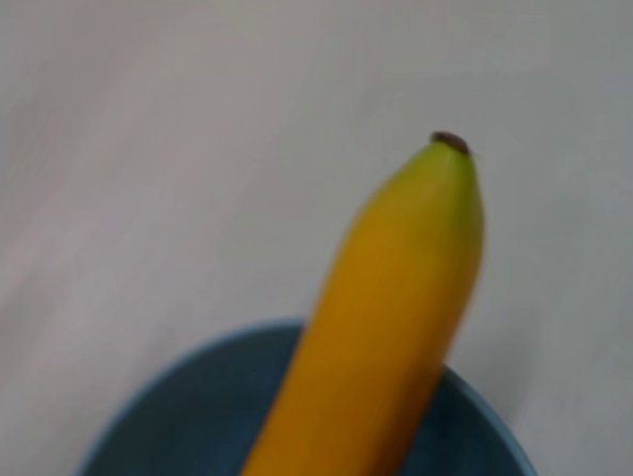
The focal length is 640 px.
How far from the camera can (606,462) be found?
0.223 m

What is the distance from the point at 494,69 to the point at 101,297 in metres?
0.232

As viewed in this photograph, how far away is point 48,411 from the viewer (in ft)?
1.000

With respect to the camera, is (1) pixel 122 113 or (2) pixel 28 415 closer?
(2) pixel 28 415

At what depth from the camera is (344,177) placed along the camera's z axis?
0.325m

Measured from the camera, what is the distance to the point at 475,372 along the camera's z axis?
0.253 meters

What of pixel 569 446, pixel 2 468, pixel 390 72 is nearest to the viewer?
pixel 569 446

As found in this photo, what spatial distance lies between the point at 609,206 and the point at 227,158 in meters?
0.195

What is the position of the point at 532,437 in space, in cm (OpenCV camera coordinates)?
(7.8, 7.2, 23.4)

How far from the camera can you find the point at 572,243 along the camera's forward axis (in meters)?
0.269

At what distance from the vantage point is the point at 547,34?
33.3 centimetres

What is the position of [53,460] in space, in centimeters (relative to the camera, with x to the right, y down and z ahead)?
(-11.6, 9.8, 29.0)

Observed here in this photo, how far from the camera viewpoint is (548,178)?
11.39 inches

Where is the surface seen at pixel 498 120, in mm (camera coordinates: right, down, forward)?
(89, -57, 314)

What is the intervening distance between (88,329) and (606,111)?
269mm

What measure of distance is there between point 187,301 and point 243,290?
0.093ft

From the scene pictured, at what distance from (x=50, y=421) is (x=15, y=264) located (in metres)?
0.103

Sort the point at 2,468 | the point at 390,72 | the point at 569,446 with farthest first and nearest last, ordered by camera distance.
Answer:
1. the point at 390,72
2. the point at 2,468
3. the point at 569,446

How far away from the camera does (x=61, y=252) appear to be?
35.7cm

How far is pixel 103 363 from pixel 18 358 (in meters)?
0.050

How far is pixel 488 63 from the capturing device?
33.5 centimetres

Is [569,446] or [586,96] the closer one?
[569,446]
